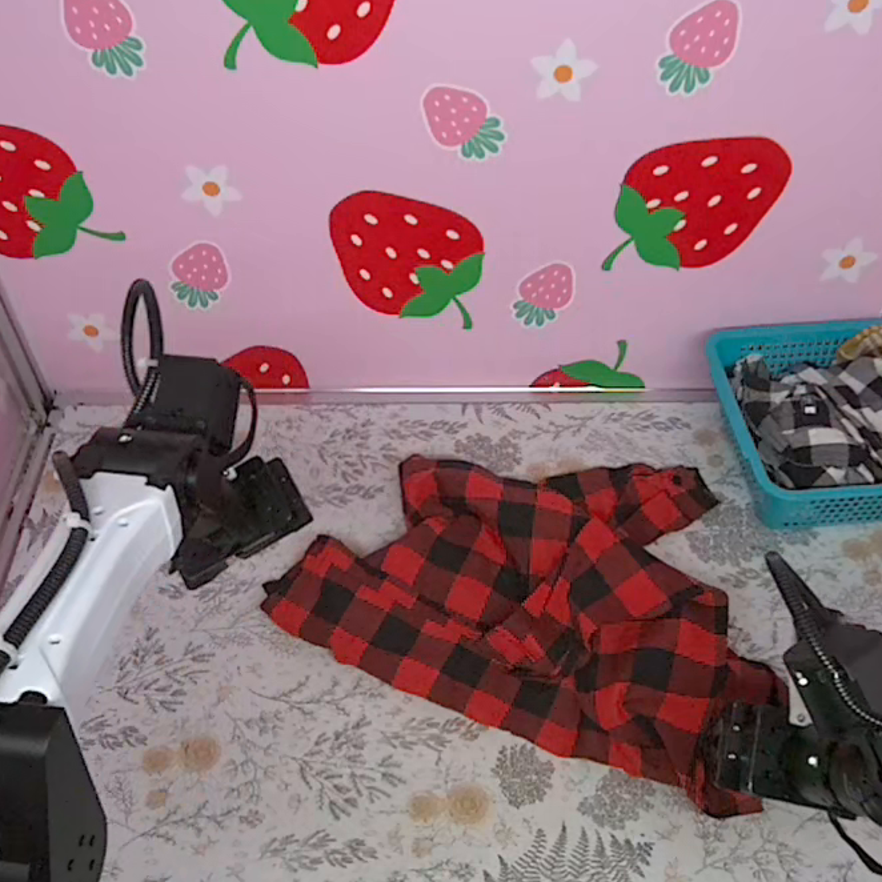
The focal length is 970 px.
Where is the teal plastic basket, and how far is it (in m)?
(852, 420), 1.083 m
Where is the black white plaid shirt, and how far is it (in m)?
(816, 427), 1.066 m
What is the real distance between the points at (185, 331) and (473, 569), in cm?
47.3
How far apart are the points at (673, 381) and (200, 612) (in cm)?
66.2
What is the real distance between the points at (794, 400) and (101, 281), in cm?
80.8
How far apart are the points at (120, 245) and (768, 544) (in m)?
0.808
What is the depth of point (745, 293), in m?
1.159
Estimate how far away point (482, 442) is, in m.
1.196
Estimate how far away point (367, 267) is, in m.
1.140
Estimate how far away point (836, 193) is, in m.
1.058
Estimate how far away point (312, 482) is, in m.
1.152
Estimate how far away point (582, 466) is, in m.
1.167
